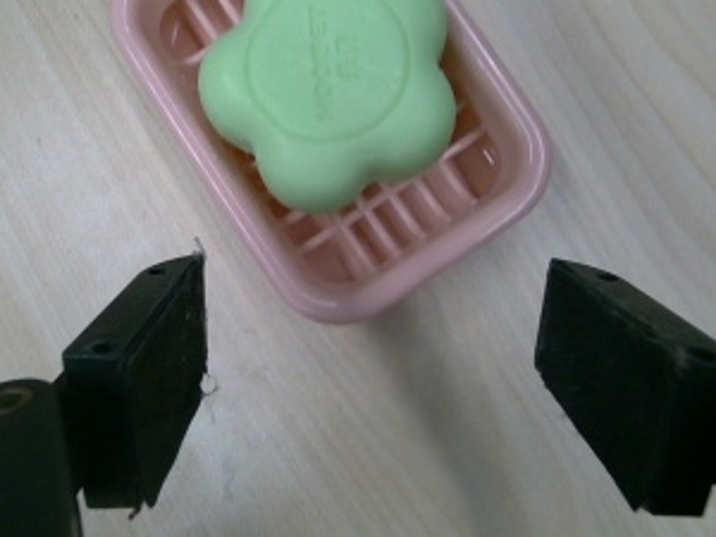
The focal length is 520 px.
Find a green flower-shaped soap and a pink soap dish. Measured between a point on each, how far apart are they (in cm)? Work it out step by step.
Green flower-shaped soap: pixel (328, 91), depth ~ 12.2 cm
Pink soap dish: pixel (344, 261), depth ~ 15.6 cm
Offset in the image plane ~ 4.1 cm
Depth offset = 15.6 - 12.2 = 3.4 cm
Distance = sqrt(offset in the image plane**2 + depth offset**2) = sqrt(4.1**2 + 3.4**2) = 5.3 cm
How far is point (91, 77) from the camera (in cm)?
18.0
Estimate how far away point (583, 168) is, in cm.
16.8
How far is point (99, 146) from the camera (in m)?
0.178
